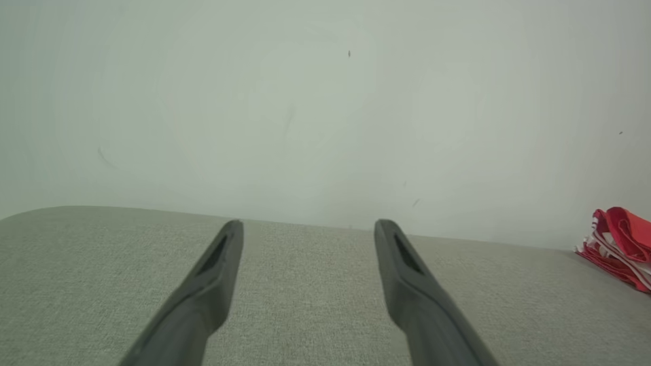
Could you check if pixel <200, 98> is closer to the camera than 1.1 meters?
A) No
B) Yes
B
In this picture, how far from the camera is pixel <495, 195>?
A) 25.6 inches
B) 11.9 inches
A
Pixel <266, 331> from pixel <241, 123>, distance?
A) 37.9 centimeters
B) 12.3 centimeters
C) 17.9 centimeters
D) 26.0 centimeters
A
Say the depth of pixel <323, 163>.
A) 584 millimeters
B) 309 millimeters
A
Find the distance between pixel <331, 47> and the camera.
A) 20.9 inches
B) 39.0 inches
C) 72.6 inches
A
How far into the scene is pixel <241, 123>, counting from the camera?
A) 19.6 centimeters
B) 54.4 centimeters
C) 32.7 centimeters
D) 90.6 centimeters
B
